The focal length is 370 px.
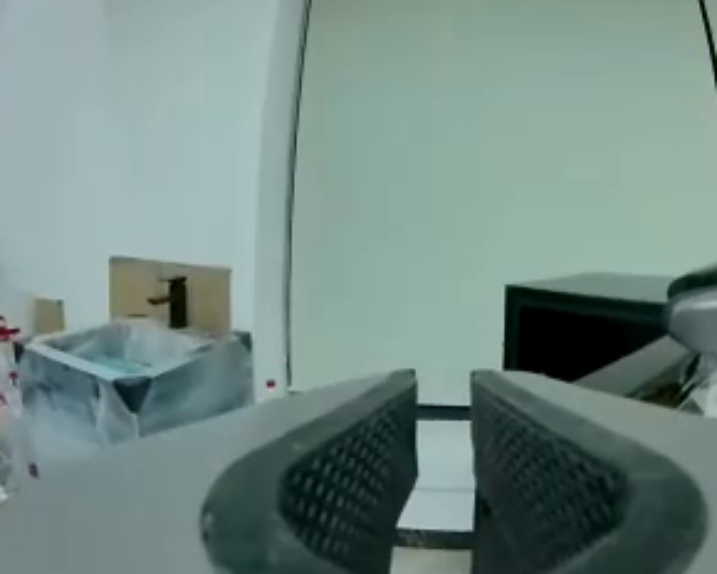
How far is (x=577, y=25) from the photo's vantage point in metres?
1.023

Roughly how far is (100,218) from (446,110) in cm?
147.6

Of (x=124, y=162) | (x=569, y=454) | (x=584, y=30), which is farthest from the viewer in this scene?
(x=124, y=162)

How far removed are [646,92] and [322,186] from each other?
1311 millimetres

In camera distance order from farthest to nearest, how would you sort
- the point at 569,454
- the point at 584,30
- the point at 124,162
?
the point at 124,162 > the point at 584,30 > the point at 569,454

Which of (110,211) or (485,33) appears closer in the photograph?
(485,33)

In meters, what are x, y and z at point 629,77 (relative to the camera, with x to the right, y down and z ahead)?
(1.006, -0.746, 1.006)

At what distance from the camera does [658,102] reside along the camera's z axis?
991 mm

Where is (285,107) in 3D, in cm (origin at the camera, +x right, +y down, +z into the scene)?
(-29.7, -65.8, 131.1)

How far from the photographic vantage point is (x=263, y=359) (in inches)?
53.47

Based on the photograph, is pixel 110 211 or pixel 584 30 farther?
pixel 110 211

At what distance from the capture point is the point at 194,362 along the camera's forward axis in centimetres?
100.7

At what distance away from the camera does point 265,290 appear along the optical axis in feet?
4.420

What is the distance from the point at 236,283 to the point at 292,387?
0.488 m

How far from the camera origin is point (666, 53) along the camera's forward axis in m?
0.939

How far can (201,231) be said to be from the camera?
1.318 metres

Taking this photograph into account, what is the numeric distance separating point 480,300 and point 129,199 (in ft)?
4.587

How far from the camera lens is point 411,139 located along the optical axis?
4.153 feet

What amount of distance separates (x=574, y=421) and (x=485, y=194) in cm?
126.8

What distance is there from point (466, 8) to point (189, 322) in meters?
1.561

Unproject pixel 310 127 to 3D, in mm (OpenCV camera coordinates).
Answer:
(-203, -601, 1361)

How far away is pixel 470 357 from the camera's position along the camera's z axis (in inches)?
52.46
